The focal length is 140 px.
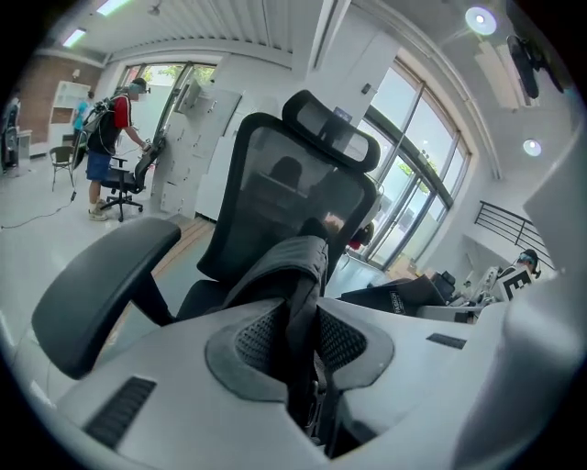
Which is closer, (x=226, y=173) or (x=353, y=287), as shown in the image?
(x=226, y=173)

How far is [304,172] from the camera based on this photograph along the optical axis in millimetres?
424

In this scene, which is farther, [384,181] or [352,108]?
[384,181]

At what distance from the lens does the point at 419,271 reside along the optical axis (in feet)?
9.551

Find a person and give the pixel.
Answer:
(106, 138)

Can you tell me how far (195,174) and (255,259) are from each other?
5.738 feet

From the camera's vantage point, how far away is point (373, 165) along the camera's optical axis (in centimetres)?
42.2

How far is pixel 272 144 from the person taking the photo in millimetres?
380

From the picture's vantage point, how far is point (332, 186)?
17.92 inches

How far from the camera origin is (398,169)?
7.526 feet

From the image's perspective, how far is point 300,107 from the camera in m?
0.330

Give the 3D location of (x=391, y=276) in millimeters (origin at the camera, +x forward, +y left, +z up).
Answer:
(2937, -2365, -1107)

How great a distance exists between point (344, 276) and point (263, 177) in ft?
7.214

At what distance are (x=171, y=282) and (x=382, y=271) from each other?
4.030 meters

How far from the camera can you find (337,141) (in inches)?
16.38

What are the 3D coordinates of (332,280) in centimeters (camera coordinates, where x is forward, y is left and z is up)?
(194.2, -54.9, -71.5)

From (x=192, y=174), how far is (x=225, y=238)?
172.4 cm

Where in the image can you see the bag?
(298,312)

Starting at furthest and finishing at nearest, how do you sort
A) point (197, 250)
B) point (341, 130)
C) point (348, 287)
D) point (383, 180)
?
point (383, 180), point (348, 287), point (197, 250), point (341, 130)
